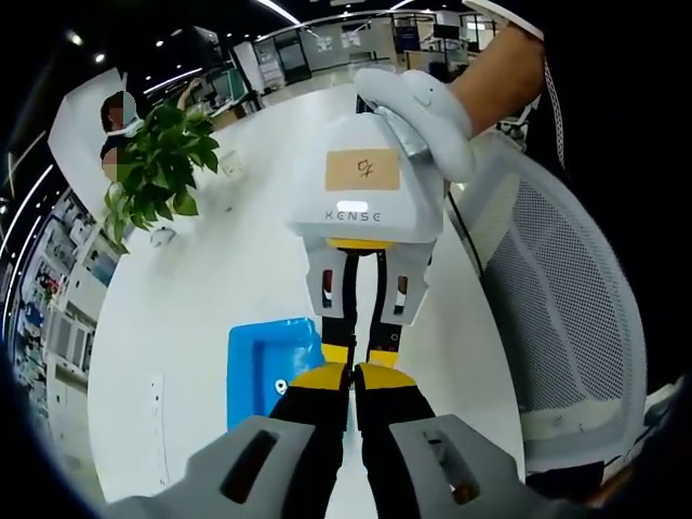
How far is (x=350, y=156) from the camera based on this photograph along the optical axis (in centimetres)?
7.4

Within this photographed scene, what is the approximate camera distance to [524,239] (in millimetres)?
257

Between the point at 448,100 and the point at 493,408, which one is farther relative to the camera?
the point at 493,408

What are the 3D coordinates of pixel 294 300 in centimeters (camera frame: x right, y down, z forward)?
(-8.5, 6.0, 33.6)

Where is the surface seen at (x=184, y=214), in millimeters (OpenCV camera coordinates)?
(-388, -107, 423)

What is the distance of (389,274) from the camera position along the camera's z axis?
5.65 inches

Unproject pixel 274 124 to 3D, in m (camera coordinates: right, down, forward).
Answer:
(-0.360, -0.639, 0.897)

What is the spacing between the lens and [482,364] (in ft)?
0.742

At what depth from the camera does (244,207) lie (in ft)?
1.687

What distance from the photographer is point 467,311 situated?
270 millimetres

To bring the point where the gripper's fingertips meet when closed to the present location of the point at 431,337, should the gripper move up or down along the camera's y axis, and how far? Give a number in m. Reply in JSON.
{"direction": "down", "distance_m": 0.038}

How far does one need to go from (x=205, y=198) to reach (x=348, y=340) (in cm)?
70.3

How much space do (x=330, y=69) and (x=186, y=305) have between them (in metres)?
6.268

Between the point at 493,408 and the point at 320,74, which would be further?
the point at 320,74

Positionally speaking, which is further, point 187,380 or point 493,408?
point 187,380

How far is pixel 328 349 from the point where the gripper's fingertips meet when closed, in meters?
0.047

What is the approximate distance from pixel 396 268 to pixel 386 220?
7.3 centimetres

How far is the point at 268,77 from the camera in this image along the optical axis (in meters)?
4.096

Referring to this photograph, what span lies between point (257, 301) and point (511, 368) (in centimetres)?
42.7

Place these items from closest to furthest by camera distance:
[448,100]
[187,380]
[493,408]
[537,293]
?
[448,100]
[493,408]
[537,293]
[187,380]

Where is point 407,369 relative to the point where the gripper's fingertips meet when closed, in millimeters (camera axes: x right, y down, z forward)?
(64, 72, 132)

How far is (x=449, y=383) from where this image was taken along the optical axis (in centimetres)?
22.5

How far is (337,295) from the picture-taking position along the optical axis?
6.02 inches

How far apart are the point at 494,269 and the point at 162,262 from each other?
78.9cm

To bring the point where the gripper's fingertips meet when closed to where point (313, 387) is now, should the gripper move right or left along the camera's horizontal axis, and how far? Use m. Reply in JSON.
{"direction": "left", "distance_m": 0.019}

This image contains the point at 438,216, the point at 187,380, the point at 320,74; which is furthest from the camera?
the point at 320,74

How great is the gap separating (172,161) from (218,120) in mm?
2574
